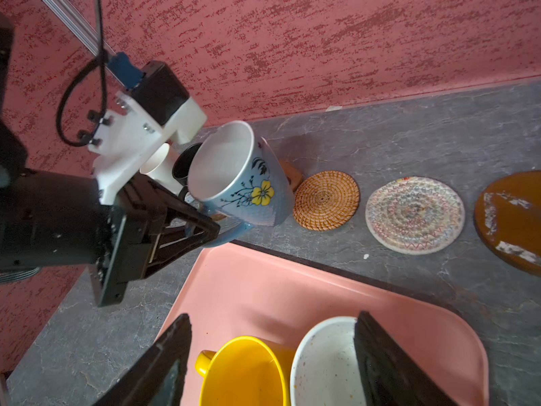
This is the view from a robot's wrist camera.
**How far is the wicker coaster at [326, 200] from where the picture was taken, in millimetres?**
358

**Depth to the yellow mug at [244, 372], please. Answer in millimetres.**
236

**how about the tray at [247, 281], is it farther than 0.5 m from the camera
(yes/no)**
no

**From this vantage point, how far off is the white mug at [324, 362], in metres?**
0.227

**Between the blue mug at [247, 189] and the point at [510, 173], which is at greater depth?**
point at [510, 173]

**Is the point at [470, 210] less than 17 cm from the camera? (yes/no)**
no

